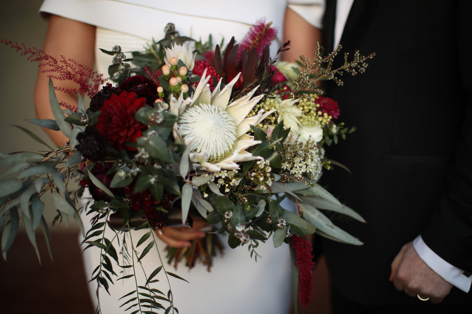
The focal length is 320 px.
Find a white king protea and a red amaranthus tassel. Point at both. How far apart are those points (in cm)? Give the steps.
White king protea: at (217, 125), depth ≈ 56.9 cm
Red amaranthus tassel: at (303, 268), depth ≈ 64.1 cm
Gap across the image ≈ 32.4 cm
Depth gap = 64.1 − 56.9 = 7.2 cm
Distance = √(gap across the image² + depth gap²) = √(32.4² + 7.2²) = 33.2 cm
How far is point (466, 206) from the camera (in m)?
0.769
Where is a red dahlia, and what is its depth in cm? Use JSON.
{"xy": [121, 119], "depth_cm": 51.7}
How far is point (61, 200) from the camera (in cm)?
53.6
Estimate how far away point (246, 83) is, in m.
0.628
